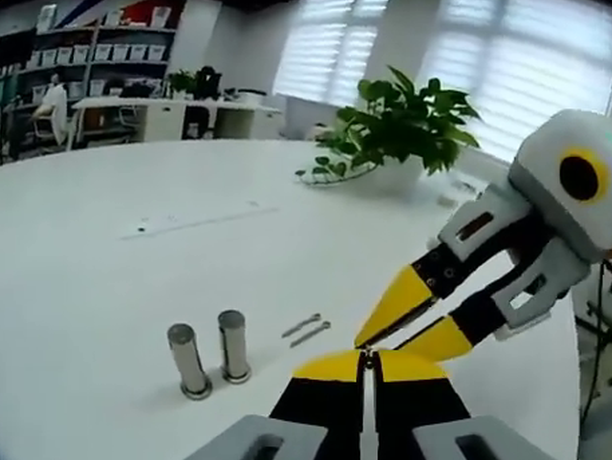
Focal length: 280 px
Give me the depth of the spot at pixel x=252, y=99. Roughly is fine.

roughly 365 cm

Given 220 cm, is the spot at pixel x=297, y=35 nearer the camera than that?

no

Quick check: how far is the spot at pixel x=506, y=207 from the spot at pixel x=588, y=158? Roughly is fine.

roughly 6 cm

